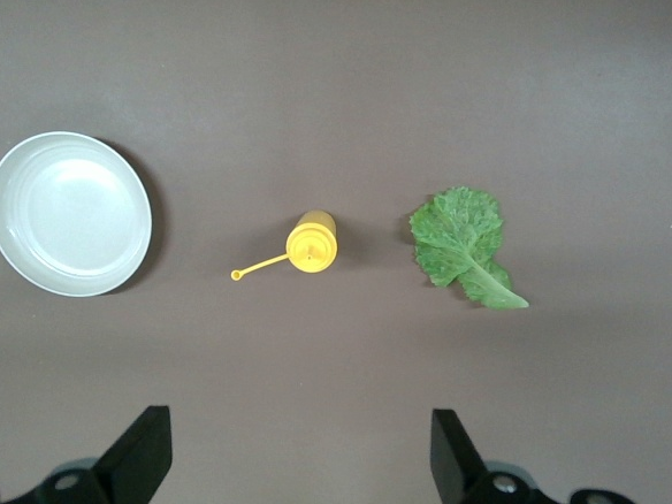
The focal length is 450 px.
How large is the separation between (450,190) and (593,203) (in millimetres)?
179

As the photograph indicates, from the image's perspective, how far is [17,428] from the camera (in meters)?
0.610

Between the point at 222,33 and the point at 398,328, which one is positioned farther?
the point at 398,328

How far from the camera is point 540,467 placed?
613 millimetres

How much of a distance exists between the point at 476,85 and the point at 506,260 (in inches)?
8.52

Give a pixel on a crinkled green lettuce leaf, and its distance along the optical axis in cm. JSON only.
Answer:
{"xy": [462, 242], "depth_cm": 53.6}

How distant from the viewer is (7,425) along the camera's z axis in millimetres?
609

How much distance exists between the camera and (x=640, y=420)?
599 millimetres

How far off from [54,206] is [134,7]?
257 mm

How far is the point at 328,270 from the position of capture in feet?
1.860

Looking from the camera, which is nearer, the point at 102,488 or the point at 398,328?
the point at 102,488

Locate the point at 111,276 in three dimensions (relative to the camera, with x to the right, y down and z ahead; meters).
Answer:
(-0.282, 0.031, 0.555)

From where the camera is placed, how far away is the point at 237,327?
1.906 feet

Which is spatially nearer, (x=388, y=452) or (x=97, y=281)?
(x=97, y=281)

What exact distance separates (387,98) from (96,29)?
35.0 centimetres

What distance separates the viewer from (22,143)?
51.4cm

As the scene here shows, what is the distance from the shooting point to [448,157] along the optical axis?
541 millimetres

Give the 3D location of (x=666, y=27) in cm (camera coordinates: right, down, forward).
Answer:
(38.1, -25.9, 51.3)
